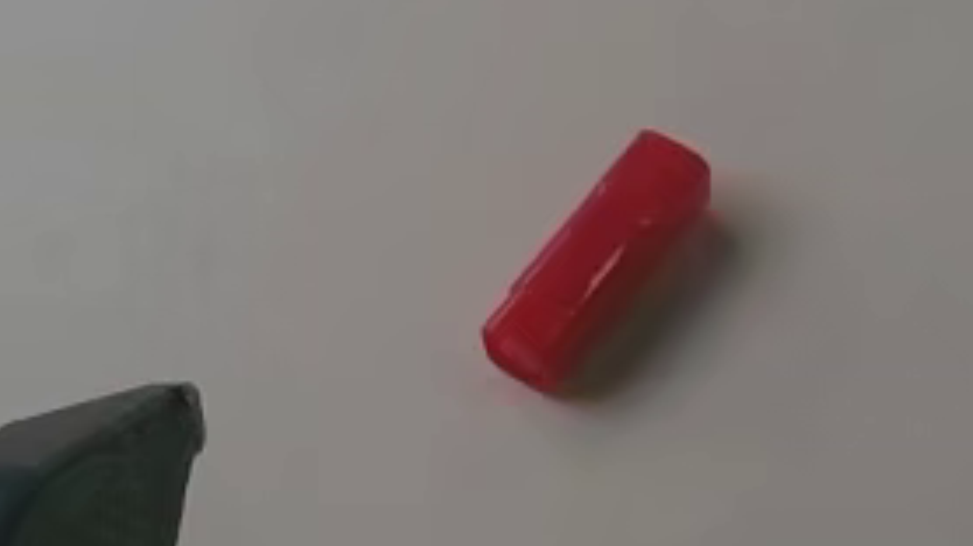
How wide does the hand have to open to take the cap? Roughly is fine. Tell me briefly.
The width of the cap is 1 centimetre.
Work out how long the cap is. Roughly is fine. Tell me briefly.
Along its longest axis, the cap measures 3 centimetres.
